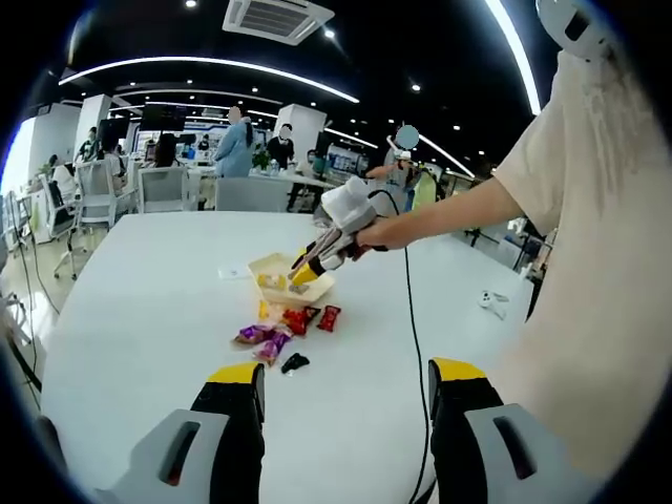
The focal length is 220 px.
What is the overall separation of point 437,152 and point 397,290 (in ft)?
18.73

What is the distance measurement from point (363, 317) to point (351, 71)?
4245 millimetres

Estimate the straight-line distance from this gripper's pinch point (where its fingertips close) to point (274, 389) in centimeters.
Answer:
22.7

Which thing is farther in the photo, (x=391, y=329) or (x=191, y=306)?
(x=391, y=329)

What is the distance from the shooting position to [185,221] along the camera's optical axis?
0.74 m

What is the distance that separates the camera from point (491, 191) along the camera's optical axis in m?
0.27

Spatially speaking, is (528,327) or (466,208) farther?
(528,327)

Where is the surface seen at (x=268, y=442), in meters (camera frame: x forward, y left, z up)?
(0.195, 0.091, -0.226)

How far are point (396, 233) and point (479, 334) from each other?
436mm

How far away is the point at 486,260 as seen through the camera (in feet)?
4.65

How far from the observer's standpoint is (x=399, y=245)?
36.8cm

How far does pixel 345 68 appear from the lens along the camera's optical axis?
9.323ft

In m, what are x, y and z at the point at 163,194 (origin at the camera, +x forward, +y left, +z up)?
(1.312, 1.441, 0.525)

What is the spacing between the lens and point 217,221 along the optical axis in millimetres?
822

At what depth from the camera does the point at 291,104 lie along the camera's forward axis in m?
4.55

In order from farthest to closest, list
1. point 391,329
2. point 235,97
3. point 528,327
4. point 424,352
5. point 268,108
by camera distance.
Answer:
point 268,108 → point 235,97 → point 528,327 → point 391,329 → point 424,352

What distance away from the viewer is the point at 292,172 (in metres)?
3.78

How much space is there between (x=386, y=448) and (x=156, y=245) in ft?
2.51

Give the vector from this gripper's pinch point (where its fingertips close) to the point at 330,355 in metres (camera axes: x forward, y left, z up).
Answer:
(0.245, 0.018, -0.119)

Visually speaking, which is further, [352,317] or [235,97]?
[235,97]

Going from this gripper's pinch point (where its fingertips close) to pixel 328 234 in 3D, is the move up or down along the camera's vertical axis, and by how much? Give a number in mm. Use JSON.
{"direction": "up", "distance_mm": 95}

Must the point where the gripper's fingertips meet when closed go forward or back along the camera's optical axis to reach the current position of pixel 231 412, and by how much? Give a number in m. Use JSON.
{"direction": "back", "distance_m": 0.063}

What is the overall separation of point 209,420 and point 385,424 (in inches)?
11.73

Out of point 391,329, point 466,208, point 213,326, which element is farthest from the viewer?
point 391,329

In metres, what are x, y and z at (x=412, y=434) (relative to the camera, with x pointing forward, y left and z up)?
(0.243, -0.104, -0.258)

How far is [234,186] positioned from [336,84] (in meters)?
3.86

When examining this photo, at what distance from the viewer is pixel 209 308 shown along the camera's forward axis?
0.38m
